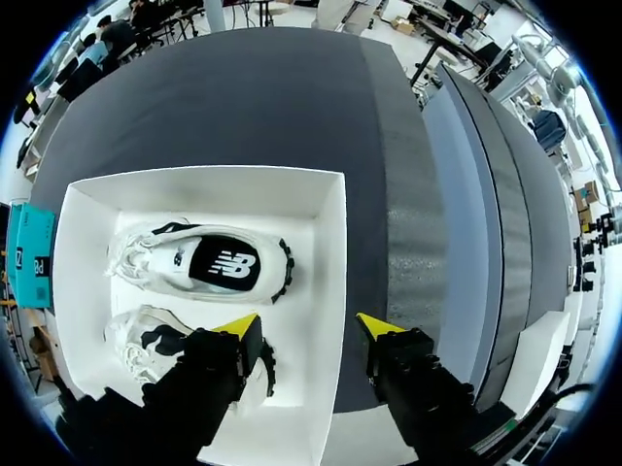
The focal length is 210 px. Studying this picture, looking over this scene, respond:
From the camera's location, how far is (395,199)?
315 millimetres

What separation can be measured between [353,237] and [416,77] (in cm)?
164.2

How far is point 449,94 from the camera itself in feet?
1.611

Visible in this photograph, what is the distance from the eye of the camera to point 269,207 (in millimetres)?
248

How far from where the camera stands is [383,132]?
0.338 metres

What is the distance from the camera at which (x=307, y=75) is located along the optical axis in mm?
347

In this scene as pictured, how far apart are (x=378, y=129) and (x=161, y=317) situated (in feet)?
1.597

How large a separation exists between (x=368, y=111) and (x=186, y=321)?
0.495 meters

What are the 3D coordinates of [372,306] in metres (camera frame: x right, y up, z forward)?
(0.094, -0.102, 0.284)

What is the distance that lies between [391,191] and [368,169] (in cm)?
5.3

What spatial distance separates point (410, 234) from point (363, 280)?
0.112 metres

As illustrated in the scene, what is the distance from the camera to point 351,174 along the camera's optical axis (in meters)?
0.313

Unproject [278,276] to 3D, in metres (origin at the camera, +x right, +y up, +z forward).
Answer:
(-0.028, -0.035, 0.183)

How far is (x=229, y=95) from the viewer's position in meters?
0.319

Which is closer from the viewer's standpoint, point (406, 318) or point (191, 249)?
point (191, 249)

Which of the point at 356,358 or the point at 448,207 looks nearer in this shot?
the point at 356,358

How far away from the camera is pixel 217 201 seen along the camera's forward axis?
228 mm

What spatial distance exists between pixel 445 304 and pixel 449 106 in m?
0.700

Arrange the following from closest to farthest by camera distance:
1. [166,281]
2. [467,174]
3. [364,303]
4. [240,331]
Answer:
1. [240,331]
2. [166,281]
3. [364,303]
4. [467,174]

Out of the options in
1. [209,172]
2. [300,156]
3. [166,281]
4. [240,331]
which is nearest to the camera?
[240,331]

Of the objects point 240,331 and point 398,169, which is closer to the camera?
point 240,331

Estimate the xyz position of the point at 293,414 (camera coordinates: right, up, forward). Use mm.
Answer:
(-23, -267, 225)

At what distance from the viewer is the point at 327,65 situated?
1.186ft
